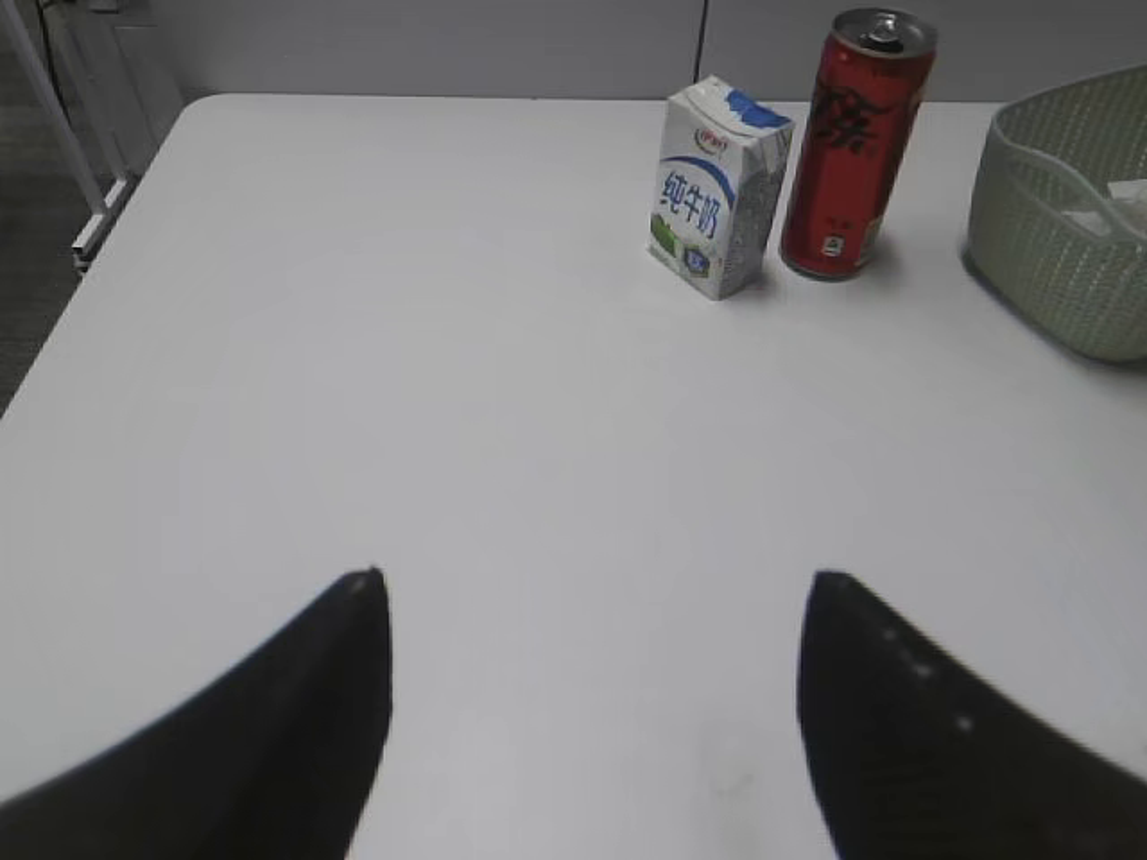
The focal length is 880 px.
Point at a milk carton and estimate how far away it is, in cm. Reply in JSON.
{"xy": [723, 162], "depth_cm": 45.0}
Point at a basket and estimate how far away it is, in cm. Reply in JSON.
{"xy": [1072, 138], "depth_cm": 53.7}
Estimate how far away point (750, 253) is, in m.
0.499
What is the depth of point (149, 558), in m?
0.384
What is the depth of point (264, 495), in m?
0.408
